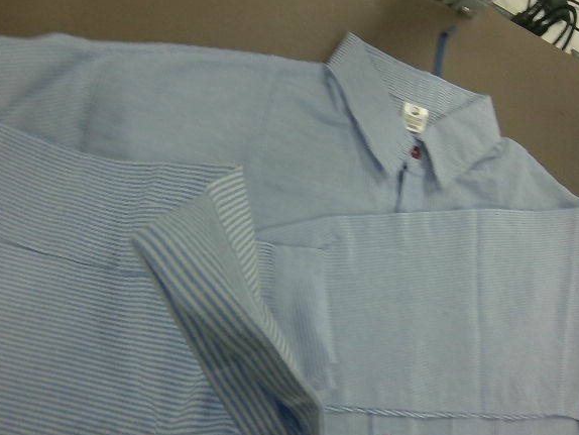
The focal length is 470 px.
I'd like the distance from the camera to point column 339, row 212.
A. 37.3 cm
B. 17.1 cm
C. 3.6 cm
D. 7.8 cm
A. 37.3 cm
Which is closer to where the photo was taken from, point column 37, row 58 or point column 273, row 3?
A. point column 37, row 58
B. point column 273, row 3
A. point column 37, row 58
Let me know the depth of point column 112, row 311.
A. 27.9 cm
B. 48.6 cm
A. 27.9 cm
How much is the distance from point column 341, row 168 to point column 200, row 63?
A. 9.5 cm
B. 13.4 cm
B. 13.4 cm
Measure point column 508, row 342 to point column 339, row 212, straight line.
A. 11.5 cm
B. 44.3 cm
C. 22.6 cm
D. 5.9 cm
C. 22.6 cm
camera to point column 200, row 63 longer than camera to point column 508, row 342?
A. No
B. Yes
A. No
